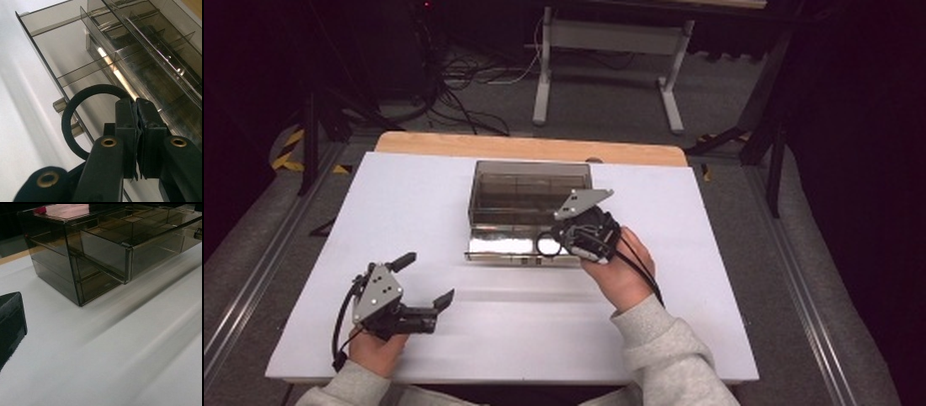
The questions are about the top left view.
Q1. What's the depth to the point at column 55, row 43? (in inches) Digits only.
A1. 11.5

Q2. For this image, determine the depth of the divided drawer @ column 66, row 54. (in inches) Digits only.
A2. 11.1

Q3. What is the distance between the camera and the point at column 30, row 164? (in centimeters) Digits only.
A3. 20.9

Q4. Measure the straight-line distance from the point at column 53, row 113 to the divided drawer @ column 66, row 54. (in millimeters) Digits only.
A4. 99

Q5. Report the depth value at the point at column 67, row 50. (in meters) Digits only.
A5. 0.287

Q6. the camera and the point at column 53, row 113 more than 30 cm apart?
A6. no

